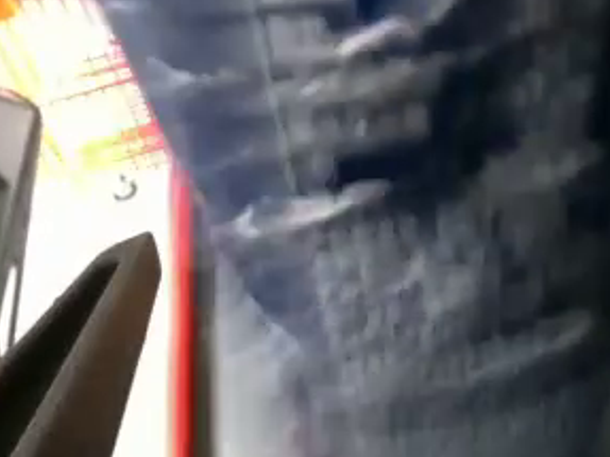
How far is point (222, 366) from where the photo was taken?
0.685 ft

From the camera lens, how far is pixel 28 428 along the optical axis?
0.271ft

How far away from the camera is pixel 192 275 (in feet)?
0.77

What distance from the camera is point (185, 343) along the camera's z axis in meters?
0.22

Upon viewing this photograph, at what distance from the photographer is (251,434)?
193 mm

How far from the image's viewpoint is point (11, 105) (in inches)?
20.71

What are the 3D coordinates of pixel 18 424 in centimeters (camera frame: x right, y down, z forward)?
(-3.5, 2.4, 8.8)

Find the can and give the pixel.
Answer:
(428, 281)

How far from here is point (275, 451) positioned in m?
0.19

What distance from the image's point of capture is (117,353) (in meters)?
0.10
